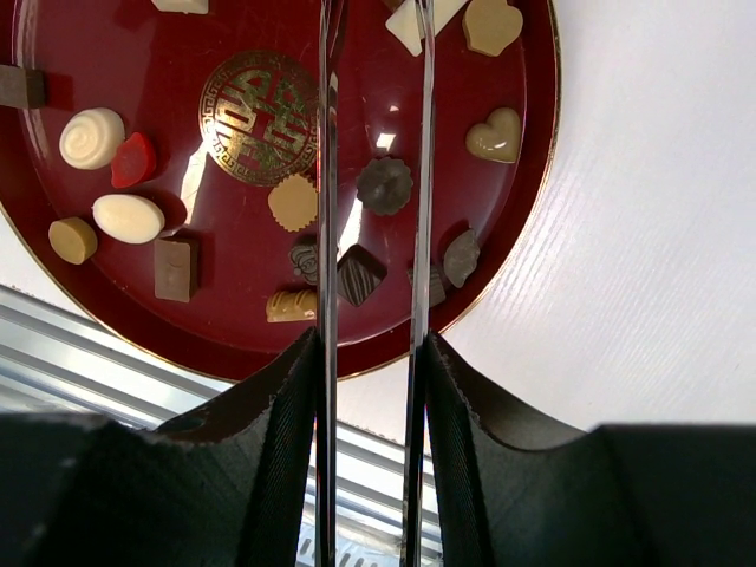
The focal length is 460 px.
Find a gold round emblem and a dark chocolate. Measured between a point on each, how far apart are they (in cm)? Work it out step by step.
Gold round emblem: pixel (258, 103), depth ≈ 24.7 cm
Dark chocolate: pixel (21, 85), depth ≈ 23.6 cm
Offset in the image plane ≈ 11.9 cm
Depth offset = 24.7 − 23.6 = 1.1 cm
Distance = √(offset in the image plane² + depth offset²) = √(11.9² + 1.1²) = 12.0 cm
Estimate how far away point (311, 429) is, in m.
0.114
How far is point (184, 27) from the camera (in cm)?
23.7
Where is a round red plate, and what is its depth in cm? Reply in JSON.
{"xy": [122, 56], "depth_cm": 24.4}
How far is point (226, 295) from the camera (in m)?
0.284
